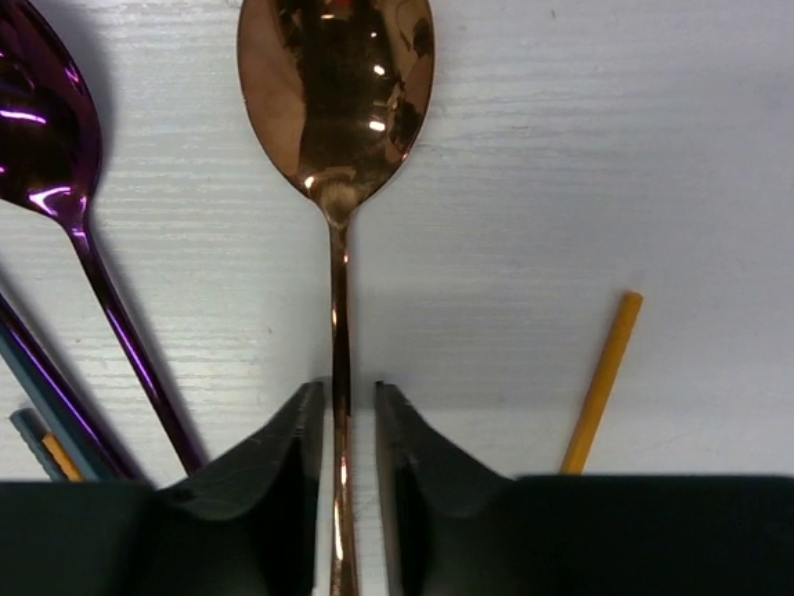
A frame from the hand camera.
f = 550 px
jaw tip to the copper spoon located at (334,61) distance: 0.083 m
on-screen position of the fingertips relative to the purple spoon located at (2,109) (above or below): below
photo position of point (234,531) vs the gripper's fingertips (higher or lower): lower
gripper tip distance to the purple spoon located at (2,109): 0.102 m
